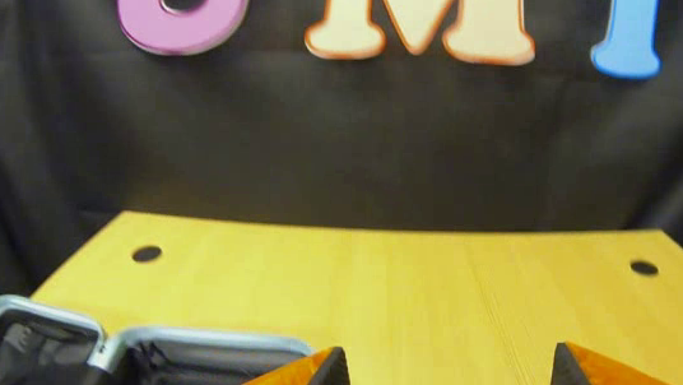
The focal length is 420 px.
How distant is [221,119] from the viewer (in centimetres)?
65.3

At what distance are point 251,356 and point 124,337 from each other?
0.474ft

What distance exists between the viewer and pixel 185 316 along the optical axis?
1.613ft

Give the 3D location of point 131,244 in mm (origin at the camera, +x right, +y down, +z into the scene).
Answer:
(-384, 103, 660)

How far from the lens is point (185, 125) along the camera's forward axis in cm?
66.4

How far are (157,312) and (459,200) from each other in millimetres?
527

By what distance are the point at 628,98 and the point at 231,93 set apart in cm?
68.1

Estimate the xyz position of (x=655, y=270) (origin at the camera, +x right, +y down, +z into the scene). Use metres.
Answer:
(0.491, 0.152, 0.499)

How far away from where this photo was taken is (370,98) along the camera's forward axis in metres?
0.617

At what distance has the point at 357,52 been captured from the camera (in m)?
0.583

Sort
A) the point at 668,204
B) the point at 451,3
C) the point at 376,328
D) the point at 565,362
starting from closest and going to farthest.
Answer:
the point at 565,362 < the point at 376,328 < the point at 451,3 < the point at 668,204

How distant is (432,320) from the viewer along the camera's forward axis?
0.472 metres

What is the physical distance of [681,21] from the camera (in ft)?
1.587

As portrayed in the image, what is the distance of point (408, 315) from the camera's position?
0.487 metres

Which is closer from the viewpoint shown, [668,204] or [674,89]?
[674,89]

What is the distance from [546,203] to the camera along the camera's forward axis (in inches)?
26.30

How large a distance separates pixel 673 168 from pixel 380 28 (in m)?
0.627

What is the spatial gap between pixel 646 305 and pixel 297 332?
0.472 metres

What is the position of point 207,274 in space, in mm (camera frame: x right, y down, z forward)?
(-208, 137, 582)

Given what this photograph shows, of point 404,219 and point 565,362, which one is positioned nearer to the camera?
point 565,362

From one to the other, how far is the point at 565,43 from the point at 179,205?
0.758 m

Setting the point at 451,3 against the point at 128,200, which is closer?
the point at 451,3

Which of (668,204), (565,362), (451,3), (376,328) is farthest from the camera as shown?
(668,204)
